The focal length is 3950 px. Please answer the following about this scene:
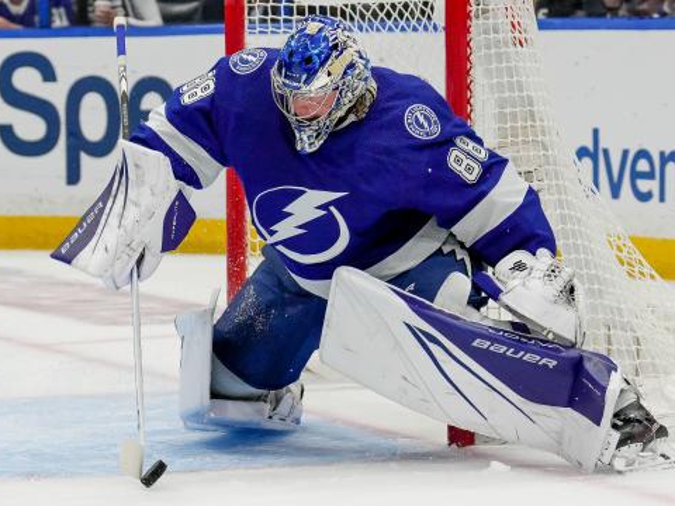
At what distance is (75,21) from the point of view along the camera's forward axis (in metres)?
16.6

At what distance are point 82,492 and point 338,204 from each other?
2.76 ft

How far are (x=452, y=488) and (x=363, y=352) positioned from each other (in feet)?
1.24

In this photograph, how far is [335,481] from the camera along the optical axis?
7660 mm

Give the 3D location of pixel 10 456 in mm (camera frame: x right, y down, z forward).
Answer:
(-684, 425, 8263)

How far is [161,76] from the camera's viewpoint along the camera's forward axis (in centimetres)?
1621

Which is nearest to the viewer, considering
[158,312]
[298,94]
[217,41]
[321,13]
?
[298,94]

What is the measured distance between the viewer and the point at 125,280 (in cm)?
821

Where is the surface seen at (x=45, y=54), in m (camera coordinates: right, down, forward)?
(-1.21, -0.82, 16.35)

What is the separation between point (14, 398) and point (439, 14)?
5.39 ft

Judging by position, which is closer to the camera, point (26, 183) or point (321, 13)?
point (321, 13)

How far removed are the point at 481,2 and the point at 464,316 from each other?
123 cm

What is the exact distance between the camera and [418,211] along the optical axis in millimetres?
7890

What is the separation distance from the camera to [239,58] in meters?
8.22

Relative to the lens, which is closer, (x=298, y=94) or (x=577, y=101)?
(x=298, y=94)

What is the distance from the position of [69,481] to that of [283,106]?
2.79 ft

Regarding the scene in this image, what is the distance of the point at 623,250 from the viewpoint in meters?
9.47

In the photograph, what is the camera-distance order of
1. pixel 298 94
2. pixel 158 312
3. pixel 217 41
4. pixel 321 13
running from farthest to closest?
pixel 217 41, pixel 158 312, pixel 321 13, pixel 298 94

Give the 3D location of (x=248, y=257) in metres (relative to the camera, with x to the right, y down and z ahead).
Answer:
(-0.23, 0.01, 10.30)

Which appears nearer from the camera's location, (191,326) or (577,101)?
(191,326)

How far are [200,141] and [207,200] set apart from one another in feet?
26.6

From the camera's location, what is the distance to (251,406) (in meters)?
8.68

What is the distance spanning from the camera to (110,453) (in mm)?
8300
